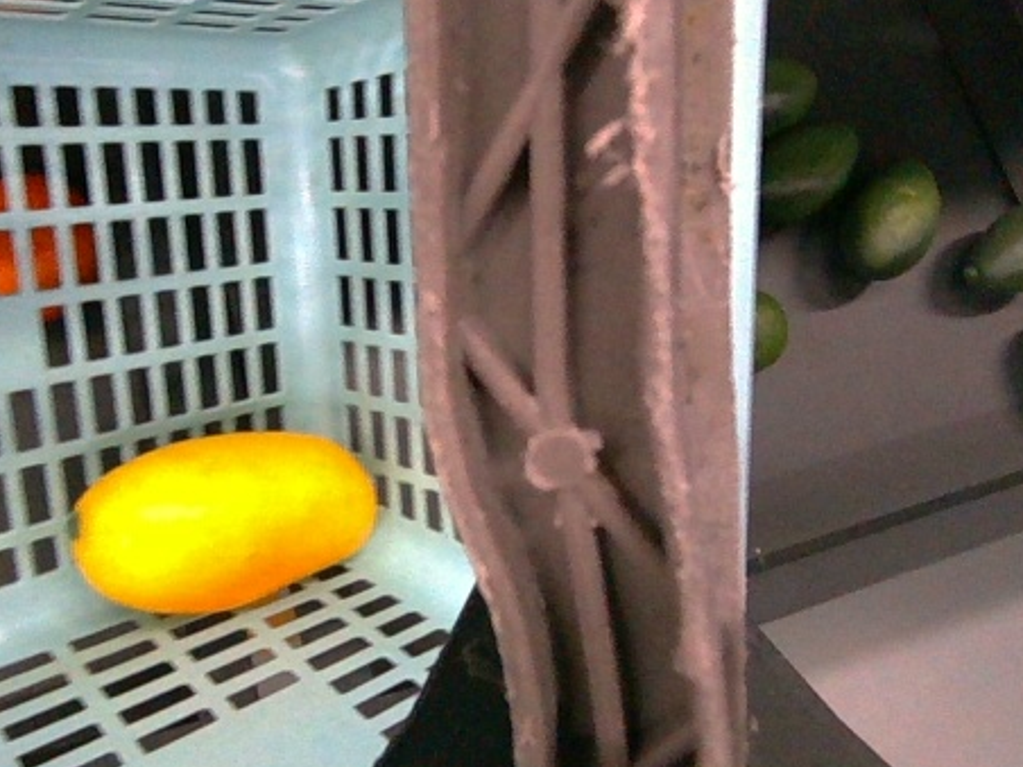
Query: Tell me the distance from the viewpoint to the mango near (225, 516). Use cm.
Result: Maybe 29 cm.
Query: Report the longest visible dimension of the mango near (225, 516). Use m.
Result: Around 0.10 m, longest side.
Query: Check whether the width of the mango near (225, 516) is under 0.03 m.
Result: No.
